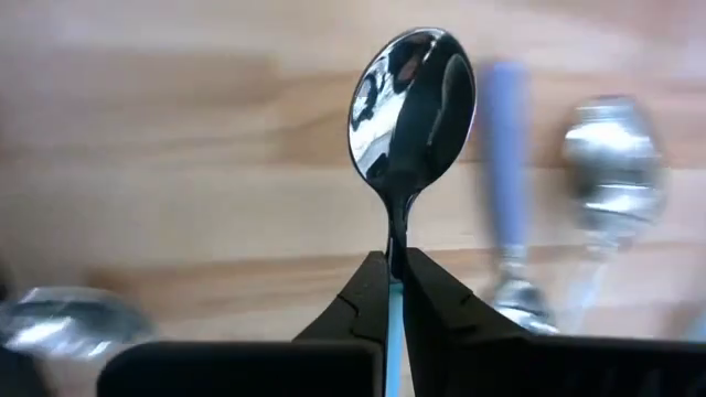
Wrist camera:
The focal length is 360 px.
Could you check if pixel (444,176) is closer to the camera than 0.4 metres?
Yes
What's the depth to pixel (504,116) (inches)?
5.6
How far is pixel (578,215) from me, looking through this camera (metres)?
0.177
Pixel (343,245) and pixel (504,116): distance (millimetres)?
88
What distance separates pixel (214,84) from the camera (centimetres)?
12.7
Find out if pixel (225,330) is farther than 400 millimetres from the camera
No
